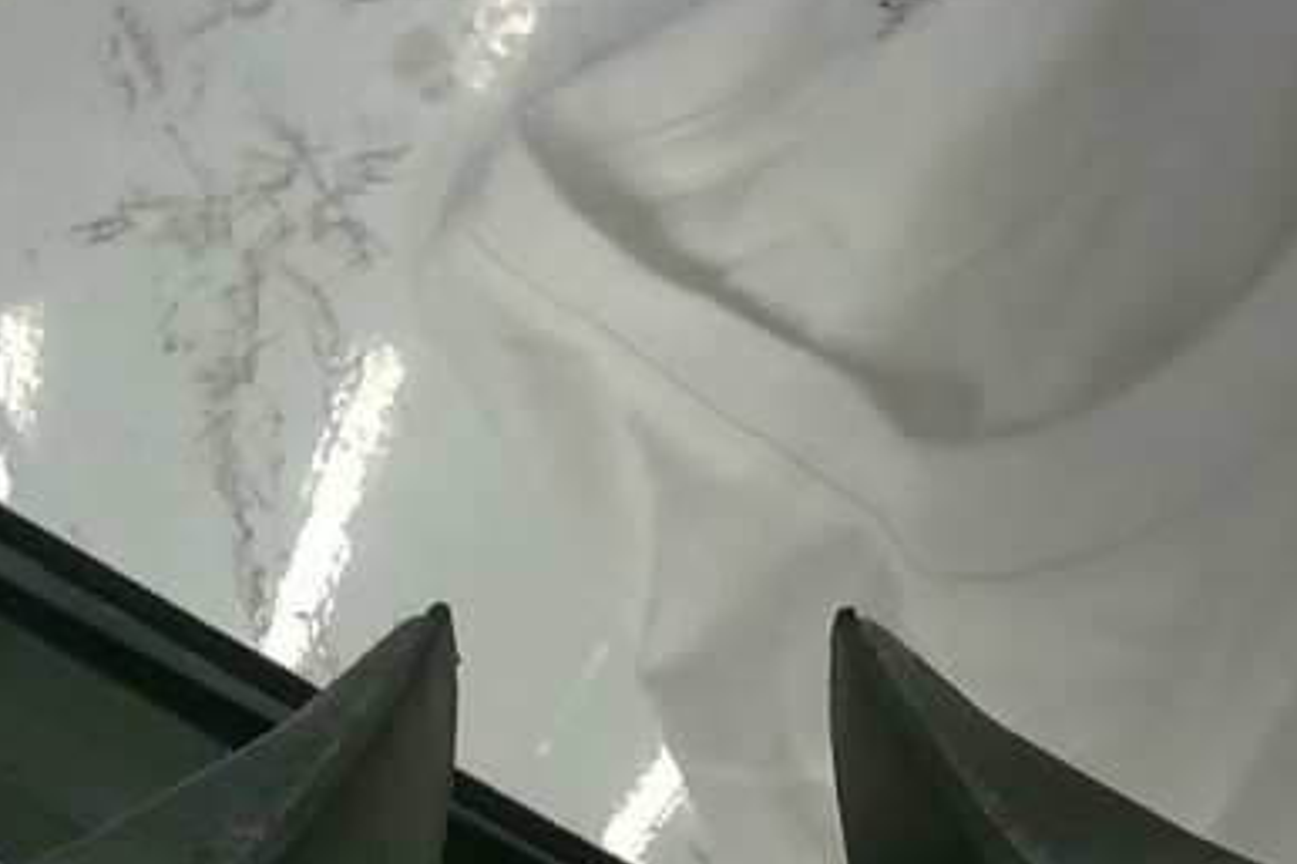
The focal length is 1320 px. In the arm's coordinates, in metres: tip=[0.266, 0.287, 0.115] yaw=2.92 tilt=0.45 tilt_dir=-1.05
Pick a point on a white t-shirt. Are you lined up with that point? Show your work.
White t-shirt: pixel (1167, 270)
Going straight down, the gripper lands at: (820, 297)
Gap right in the picture ≈ 0.056 m
Gap up in the picture ≈ 0.015 m
Picture right, in the arm's axes = (cos(yaw), sin(yaw)) = (cos(2.92), sin(2.92)) = (-0.976, 0.220)
Picture up, in the arm's axes = (-sin(yaw), cos(yaw)) = (-0.220, -0.976)
Move = gap right · picture right + gap up · picture up = 0.056 · (-0.976, 0.220) + 0.015 · (-0.220, -0.976) = (-0.058, -0.002) m
New position = tip + move = (0.266, 0.287) + (-0.058, -0.002) = (0.208, 0.285) m
Length of the move = √((-0.058)² + (-0.002)²) = 0.058 m
Lined up (within 0.02 m)? 0.058 ≥ 0.02, so no
